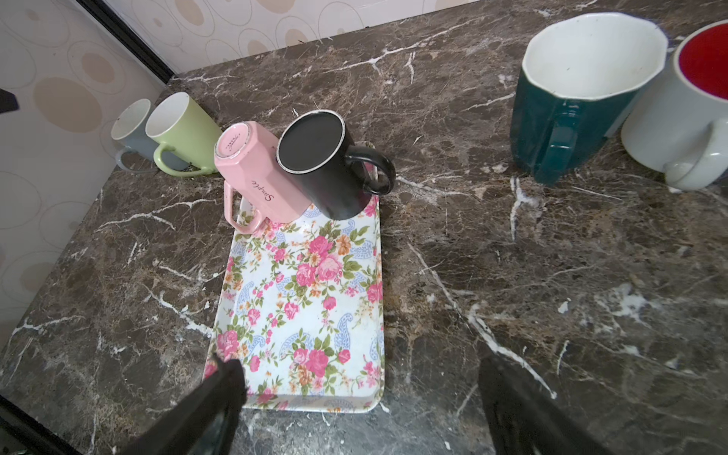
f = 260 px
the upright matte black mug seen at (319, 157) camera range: 9.8 inches
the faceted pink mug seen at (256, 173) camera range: 11.0 inches
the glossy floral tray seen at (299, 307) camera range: 11.7 inches
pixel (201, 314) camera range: 13.5 inches
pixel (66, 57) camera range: 22.1 inches
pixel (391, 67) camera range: 16.5 inches
